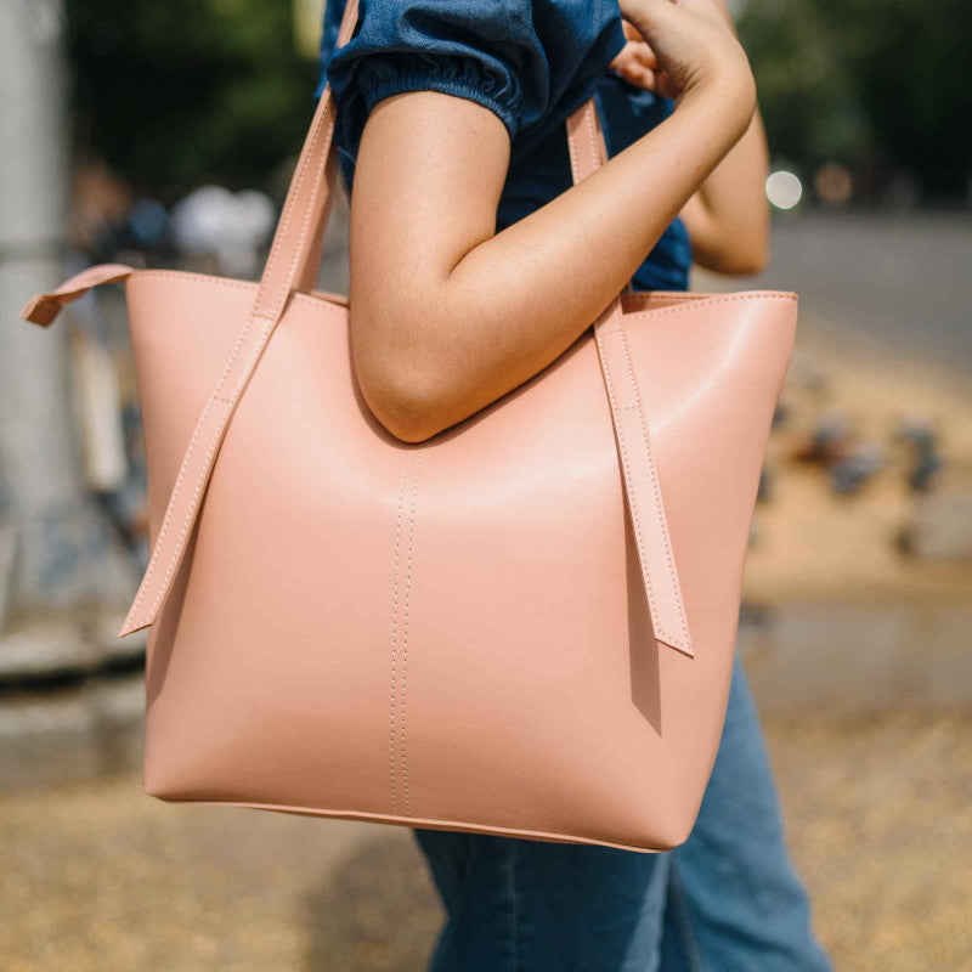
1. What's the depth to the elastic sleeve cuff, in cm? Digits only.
92.0
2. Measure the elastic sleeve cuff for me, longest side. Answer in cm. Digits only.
10.5
